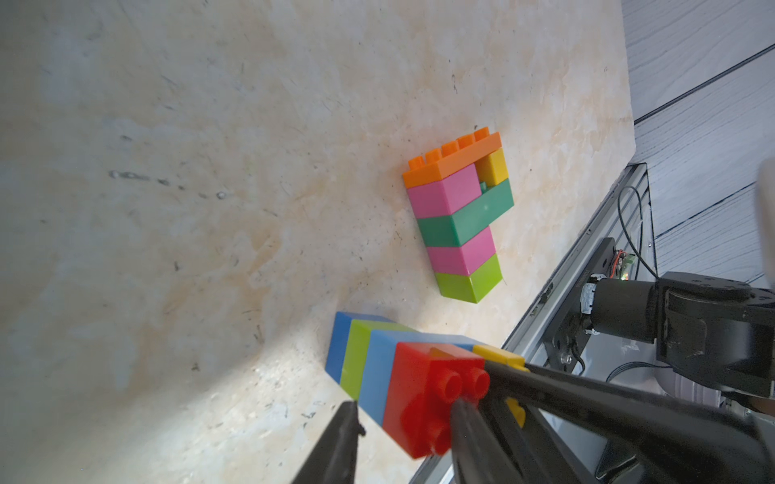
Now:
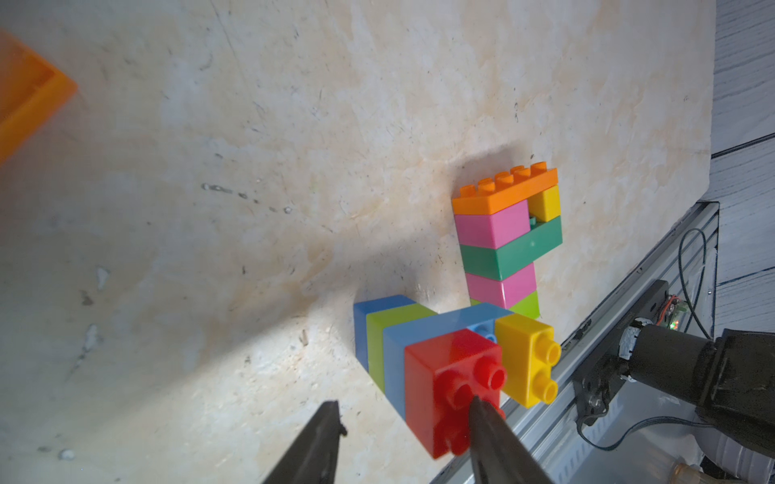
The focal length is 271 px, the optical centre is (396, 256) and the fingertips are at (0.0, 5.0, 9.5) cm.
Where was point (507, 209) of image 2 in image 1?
[456, 173]
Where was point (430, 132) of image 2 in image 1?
[370, 105]
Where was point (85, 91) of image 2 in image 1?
out of view
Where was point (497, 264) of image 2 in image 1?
[454, 230]
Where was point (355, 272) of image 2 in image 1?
[309, 257]
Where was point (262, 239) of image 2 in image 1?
[194, 229]
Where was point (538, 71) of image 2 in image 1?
[470, 43]
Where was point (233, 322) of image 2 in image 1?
[172, 326]
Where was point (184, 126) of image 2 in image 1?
[76, 104]
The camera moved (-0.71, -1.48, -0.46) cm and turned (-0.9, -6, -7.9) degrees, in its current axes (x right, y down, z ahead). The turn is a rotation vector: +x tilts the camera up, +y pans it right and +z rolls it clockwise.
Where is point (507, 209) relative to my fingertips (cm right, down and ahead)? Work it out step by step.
Same point in image 1: (456, 173)
Lens distortion: small, but non-square pixels can throw off triangulation
Estimated depth ≈ 14.9 cm
Right of the camera ≈ 6.1 cm
Down from the camera ≈ -2.4 cm
Offset = (right, down, depth) − fingertips = (6.1, -2.4, 14.9) − (0.0, 5.0, 9.5) = (6.1, -7.4, 5.4) cm
Between the fingers? no
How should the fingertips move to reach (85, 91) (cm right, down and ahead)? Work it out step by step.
Same point in image 1: out of view, so can't triangulate
Estimated depth ≈ 8.9 cm
Right of the camera ≈ -10.2 cm
Down from the camera ≈ -5.1 cm
Offset = (right, down, depth) − fingertips = (-10.2, -5.1, 8.9) − (0.0, 5.0, 9.5) = (-10.2, -10.1, -0.6) cm
Between the fingers? no
